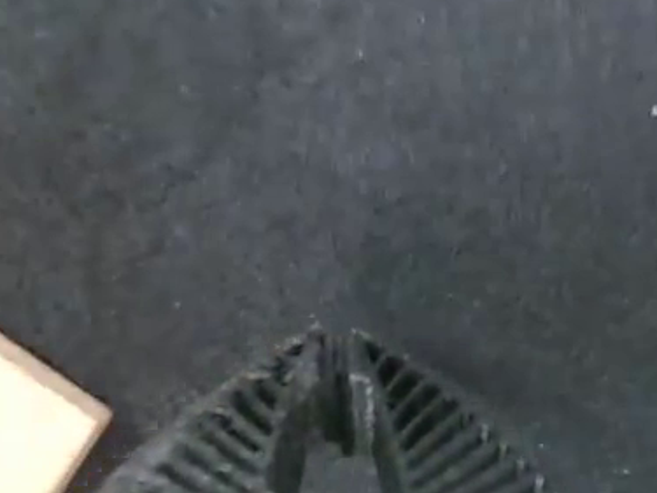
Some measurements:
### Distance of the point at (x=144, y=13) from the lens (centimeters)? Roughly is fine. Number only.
14

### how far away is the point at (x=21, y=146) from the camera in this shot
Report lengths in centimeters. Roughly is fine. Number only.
14

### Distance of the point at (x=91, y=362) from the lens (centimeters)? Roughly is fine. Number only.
14

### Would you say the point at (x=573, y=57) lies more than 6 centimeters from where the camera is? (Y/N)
Y.

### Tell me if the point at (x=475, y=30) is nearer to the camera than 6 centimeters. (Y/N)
N.

